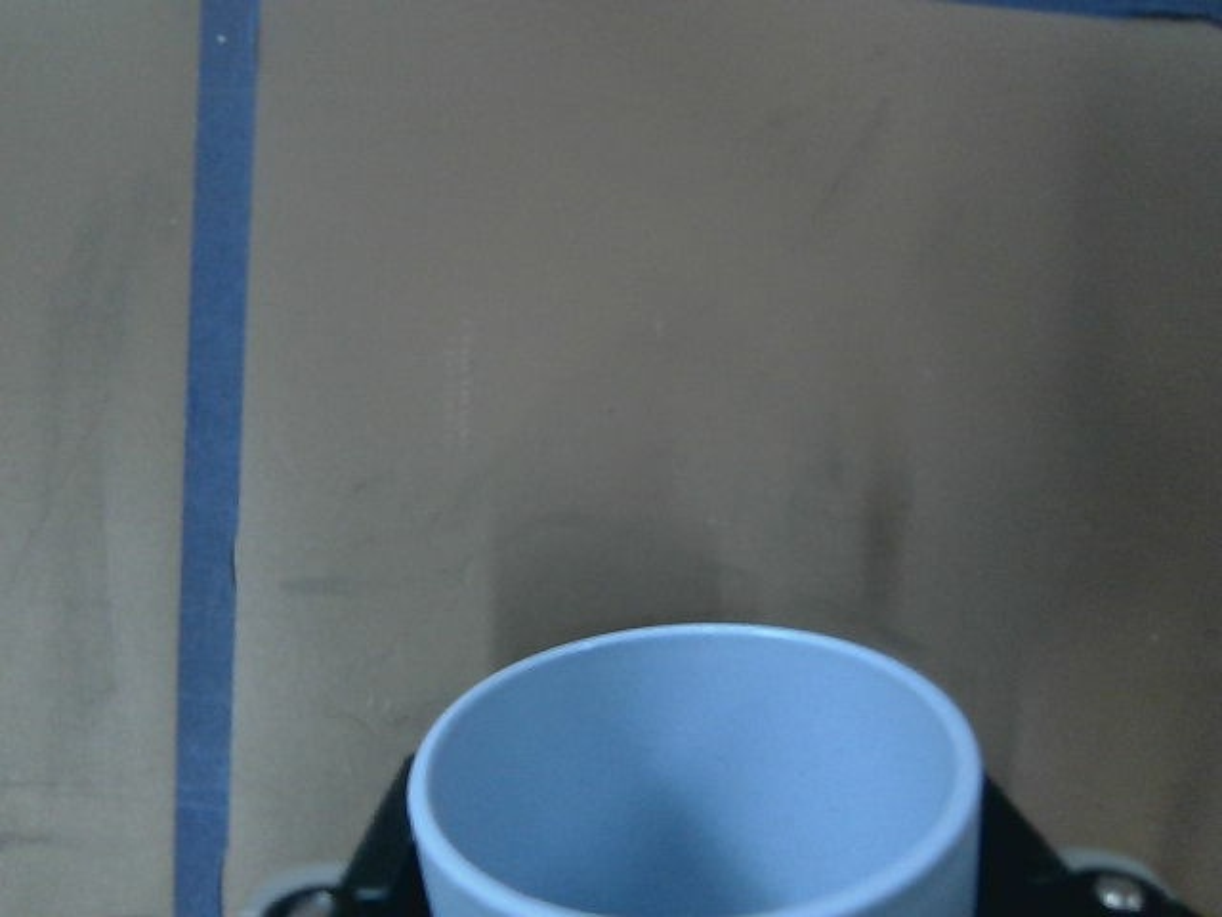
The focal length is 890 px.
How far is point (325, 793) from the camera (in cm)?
16.6
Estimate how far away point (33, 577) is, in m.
0.16
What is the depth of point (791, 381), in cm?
16.6
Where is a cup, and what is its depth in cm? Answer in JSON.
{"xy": [676, 768], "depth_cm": 15.3}
